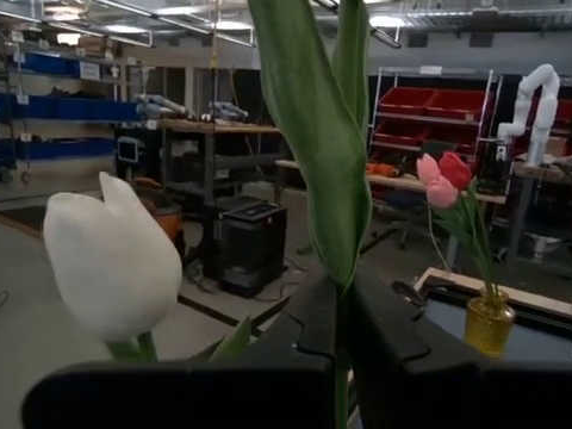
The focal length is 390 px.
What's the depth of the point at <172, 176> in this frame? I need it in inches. Depth: 162.0 inches.
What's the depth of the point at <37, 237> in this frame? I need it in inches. Depth: 134.5 inches.
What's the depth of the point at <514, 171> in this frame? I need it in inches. Depth: 93.0 inches.
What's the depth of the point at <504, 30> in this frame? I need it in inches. Depth: 186.3 inches.
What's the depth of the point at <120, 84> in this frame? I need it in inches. Depth: 203.7 inches.
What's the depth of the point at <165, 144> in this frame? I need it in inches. Depth: 158.8 inches.
